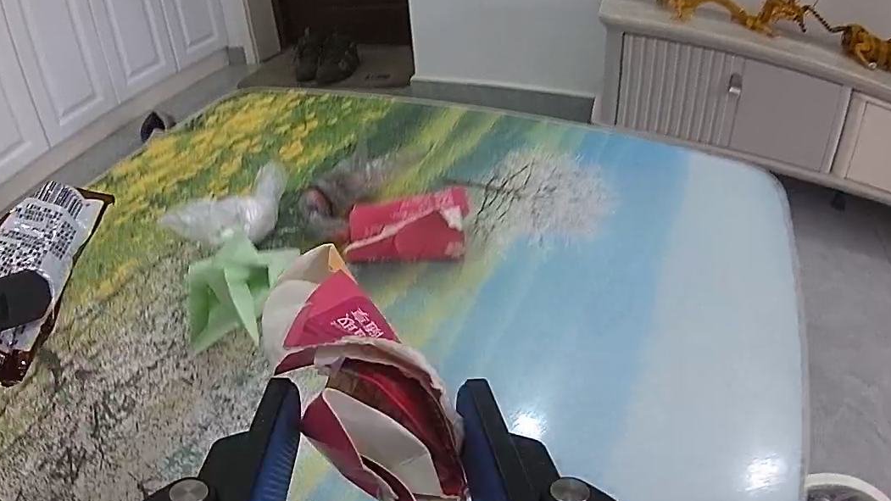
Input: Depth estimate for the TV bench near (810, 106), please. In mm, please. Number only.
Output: 823
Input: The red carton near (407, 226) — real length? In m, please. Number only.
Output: 0.065
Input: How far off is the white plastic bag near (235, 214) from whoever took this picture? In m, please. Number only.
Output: 0.314
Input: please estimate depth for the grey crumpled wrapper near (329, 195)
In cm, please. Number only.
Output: 33.0
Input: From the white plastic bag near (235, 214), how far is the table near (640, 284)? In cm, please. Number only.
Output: 24.2
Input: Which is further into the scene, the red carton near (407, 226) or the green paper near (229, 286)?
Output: red carton
